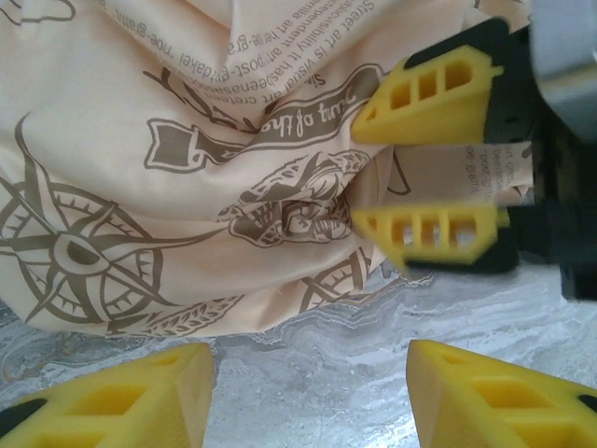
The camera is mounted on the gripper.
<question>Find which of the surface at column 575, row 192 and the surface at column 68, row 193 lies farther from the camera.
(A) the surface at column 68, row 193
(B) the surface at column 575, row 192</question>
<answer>(A) the surface at column 68, row 193</answer>
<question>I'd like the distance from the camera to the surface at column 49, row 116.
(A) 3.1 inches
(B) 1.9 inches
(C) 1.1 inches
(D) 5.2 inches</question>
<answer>(D) 5.2 inches</answer>
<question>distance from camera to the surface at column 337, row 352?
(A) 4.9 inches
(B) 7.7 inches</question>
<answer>(B) 7.7 inches</answer>
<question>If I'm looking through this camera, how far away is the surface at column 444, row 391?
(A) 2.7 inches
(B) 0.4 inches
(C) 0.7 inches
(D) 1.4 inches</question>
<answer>(A) 2.7 inches</answer>
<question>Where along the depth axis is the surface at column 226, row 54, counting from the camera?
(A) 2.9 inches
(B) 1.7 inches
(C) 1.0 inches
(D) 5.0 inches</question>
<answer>(D) 5.0 inches</answer>
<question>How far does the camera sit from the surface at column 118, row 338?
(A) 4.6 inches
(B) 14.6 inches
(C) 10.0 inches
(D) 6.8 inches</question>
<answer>(D) 6.8 inches</answer>
